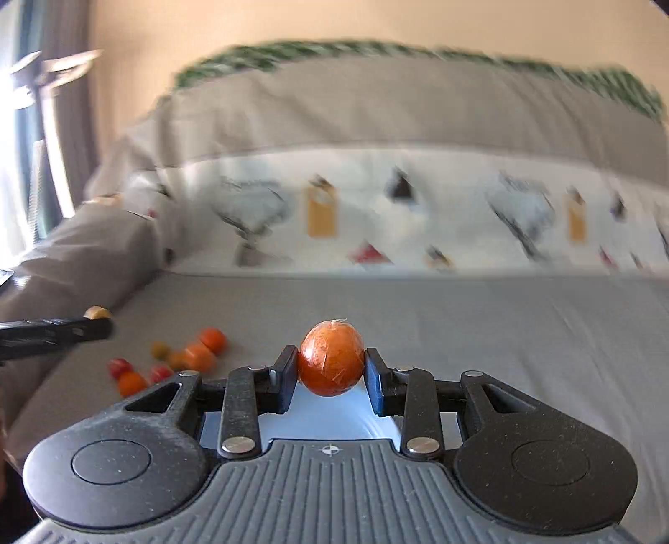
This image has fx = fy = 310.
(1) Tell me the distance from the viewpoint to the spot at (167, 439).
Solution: 5 centimetres
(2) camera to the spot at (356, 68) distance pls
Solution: 56 centimetres
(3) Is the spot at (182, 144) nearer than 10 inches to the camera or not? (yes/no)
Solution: No
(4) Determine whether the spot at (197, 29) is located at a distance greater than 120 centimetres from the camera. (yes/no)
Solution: No
